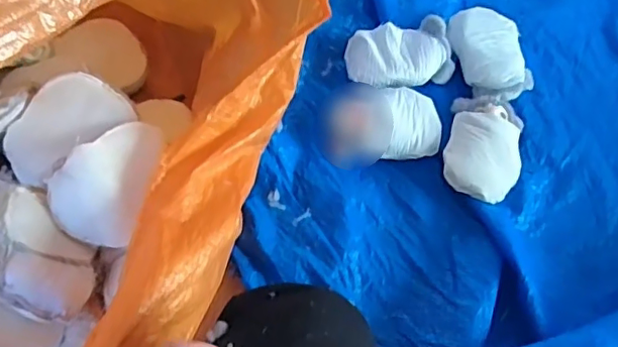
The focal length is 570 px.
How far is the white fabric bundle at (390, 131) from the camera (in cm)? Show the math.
Edges: (324, 125), (442, 126)
Real size ≈ 19.2 cm
Size in pixels = sqrt((442 - 324)^2 + (126 - 125)^2) = 118 px
Depth = focal length * real size / size in pixels = 570 * 19.2 / 118 = 92.7 cm
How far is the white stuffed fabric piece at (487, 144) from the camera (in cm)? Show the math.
Edges: (485, 96), (485, 202)
Real size ≈ 17.2 cm
Size in pixels = 202 - 96 = 106 px
Depth = focal length * real size / size in pixels = 570 * 17.2 / 106 = 92.5 cm
